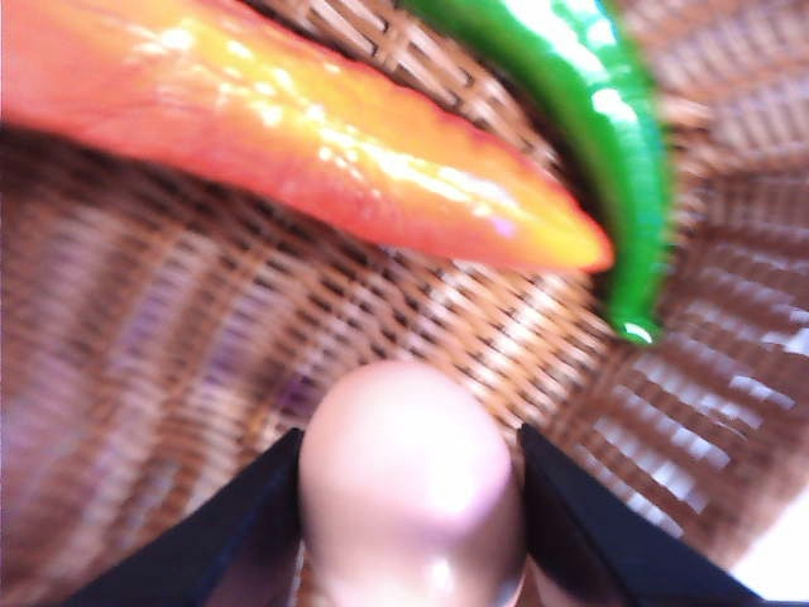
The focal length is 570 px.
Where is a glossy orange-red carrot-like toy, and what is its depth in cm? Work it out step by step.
Position in the image: (304, 125)
Edge pixels: (284, 203), (332, 52)
Span in the image = √((332 − 284)² + (203 − 52)²) = 158 px
Physical span ≈ 3.1 cm
Depth = focal length × physical span ÷ span in the image = 570 × 3.1 ÷ 158 = 11.2 cm
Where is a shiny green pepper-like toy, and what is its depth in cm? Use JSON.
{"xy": [596, 125], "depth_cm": 12.7}
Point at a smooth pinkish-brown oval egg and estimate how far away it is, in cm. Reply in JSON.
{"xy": [410, 487], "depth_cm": 8.6}
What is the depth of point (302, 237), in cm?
14.8
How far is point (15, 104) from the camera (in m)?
0.100
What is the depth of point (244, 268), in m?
0.148
